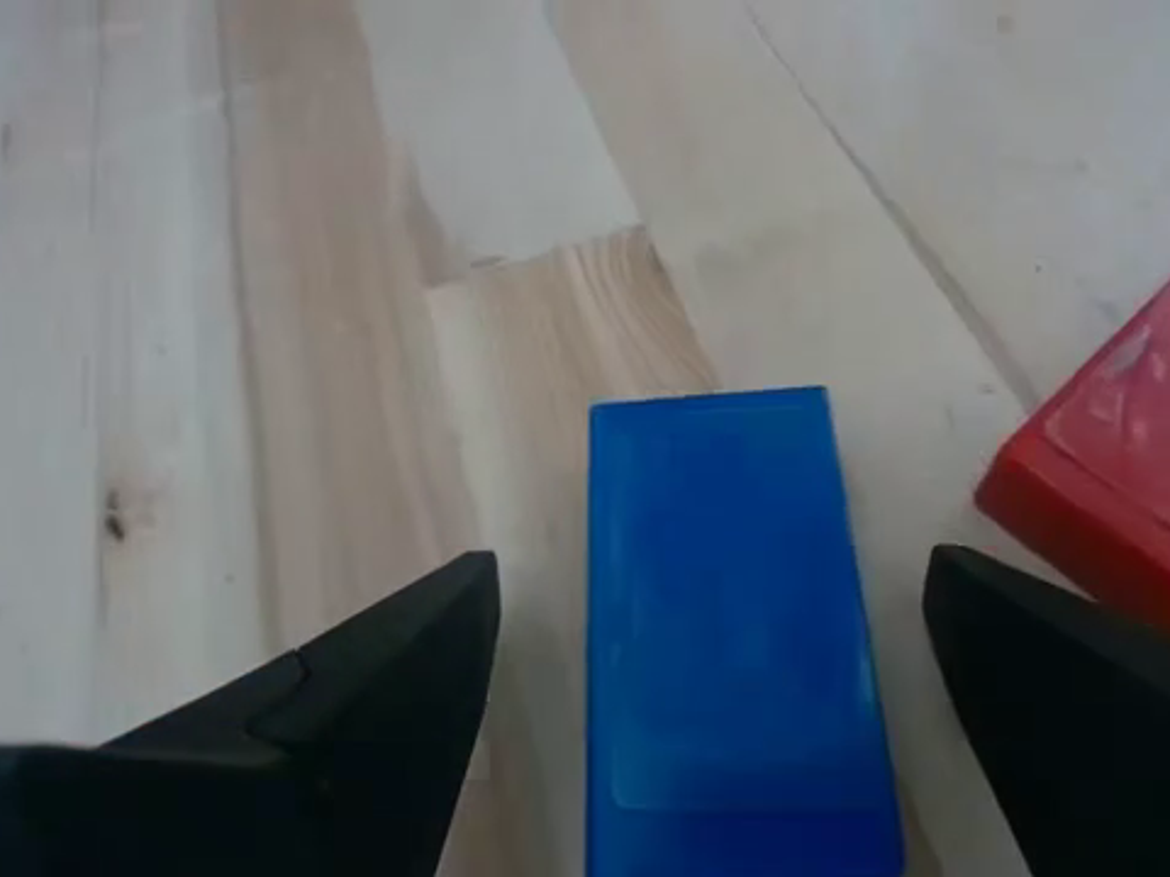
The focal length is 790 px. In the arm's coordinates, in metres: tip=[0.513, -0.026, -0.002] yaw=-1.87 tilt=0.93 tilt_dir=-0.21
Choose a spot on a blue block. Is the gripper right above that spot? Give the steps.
Blue block: pixel (739, 783)
Going straight down, the gripper lands at: (724, 584)
Offset right in the picture ≈ 0.000 m
Offset up in the picture ≈ -0.027 m
Picture right, in the arm's axes = (cos(yaw), sin(yaw)) = (cos(-1.87), sin(-1.87)) = (-0.295, -0.956)
Picture up, in the arm's axes = (-sin(yaw), cos(yaw)) = (0.956, -0.295)
Move = offset right * picture right + offset up * picture up = 0.000 * (-0.295, -0.956) + (-0.027) * (0.956, -0.295) = (-0.026, 0.008) m
New position = tip + move = (0.513, -0.026) + (-0.026, 0.008) = (0.487, -0.018) m
Distance to move = sqrt((-0.026)^2 + 0.008^2) = 0.027 m
Lined up (within 0.02 m)? 0.027 >= 0.02, so no
